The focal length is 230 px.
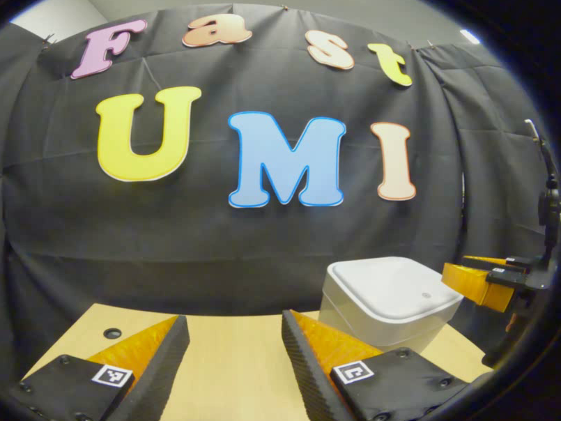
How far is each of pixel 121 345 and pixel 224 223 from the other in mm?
579

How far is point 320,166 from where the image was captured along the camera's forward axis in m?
0.702

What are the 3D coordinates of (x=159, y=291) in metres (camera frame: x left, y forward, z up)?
(0.382, 0.605, -0.302)

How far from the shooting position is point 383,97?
0.701 m

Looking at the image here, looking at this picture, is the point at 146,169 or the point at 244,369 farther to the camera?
the point at 146,169

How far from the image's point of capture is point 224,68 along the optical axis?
57.8 centimetres

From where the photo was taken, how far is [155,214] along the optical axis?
22.75 inches

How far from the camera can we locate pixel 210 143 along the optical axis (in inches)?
23.95

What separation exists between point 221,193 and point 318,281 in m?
0.490

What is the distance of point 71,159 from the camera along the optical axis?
1.498 ft

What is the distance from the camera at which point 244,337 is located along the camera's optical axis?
1.756 feet

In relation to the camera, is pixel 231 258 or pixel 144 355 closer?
pixel 144 355

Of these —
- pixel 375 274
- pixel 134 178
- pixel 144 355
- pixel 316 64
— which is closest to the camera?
pixel 144 355

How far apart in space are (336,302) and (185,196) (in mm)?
506

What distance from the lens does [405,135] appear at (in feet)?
2.437

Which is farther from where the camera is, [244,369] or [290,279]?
[290,279]

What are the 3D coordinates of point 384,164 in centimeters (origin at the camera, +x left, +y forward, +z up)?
(-38.8, 74.2, 19.0)

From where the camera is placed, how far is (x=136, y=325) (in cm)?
48.6

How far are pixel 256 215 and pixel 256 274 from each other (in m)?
0.222

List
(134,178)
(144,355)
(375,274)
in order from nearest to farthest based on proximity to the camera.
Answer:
(144,355) → (375,274) → (134,178)

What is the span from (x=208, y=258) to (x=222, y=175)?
0.292 meters

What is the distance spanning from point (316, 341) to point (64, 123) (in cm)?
90.1

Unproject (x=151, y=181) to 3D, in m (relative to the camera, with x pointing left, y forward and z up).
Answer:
(0.369, 0.564, 0.101)
